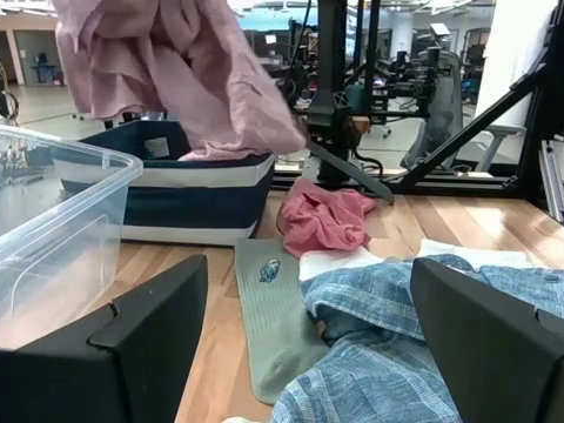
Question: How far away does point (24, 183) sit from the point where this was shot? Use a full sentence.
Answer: Measured from the camera, point (24, 183) is 464 millimetres away.

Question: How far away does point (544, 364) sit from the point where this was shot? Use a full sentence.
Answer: Measured from the camera, point (544, 364) is 59 millimetres away.

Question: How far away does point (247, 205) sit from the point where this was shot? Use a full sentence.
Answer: Measured from the camera, point (247, 205) is 539 millimetres away.

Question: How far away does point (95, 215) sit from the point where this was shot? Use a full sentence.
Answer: Measured from the camera, point (95, 215) is 386 millimetres away.

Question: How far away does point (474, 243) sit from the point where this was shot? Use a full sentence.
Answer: Measured from the camera, point (474, 243) is 611 millimetres away.

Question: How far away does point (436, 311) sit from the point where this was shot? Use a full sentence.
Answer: Measured from the camera, point (436, 311) is 90 millimetres away.

